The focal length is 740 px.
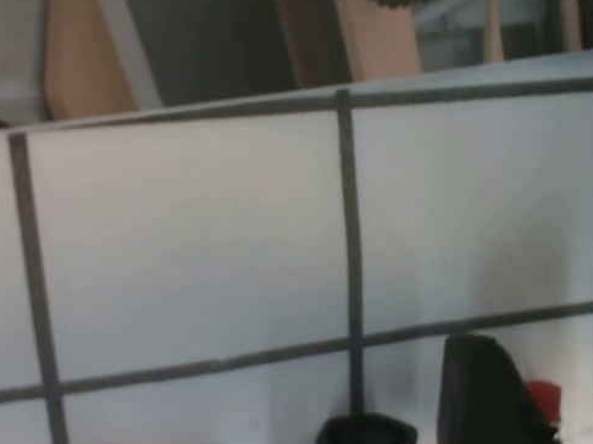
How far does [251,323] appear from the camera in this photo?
0.420 feet

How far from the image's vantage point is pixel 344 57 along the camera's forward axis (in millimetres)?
125

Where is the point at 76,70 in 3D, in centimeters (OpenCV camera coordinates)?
(-3.4, -2.3, 11.6)

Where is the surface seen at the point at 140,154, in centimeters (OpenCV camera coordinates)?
(-2.5, -1.1, 12.0)

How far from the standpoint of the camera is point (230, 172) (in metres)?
0.12

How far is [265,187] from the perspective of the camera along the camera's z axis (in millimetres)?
125

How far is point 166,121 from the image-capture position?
120mm

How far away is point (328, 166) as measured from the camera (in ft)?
0.42

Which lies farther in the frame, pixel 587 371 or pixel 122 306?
pixel 587 371

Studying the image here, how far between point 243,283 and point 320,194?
2.0 centimetres

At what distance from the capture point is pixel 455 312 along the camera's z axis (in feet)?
0.45

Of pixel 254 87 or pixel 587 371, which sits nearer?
pixel 254 87

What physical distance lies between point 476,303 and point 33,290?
0.253ft

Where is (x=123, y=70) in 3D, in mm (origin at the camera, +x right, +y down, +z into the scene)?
(-27, -24, 117)

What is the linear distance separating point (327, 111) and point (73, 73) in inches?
1.61

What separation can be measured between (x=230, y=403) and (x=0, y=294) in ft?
0.14

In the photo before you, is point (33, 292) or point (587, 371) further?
point (587, 371)

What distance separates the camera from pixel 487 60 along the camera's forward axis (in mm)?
130

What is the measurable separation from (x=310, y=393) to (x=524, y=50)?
0.235 feet

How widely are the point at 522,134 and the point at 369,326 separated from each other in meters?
0.04

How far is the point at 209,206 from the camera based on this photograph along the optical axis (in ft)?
0.41
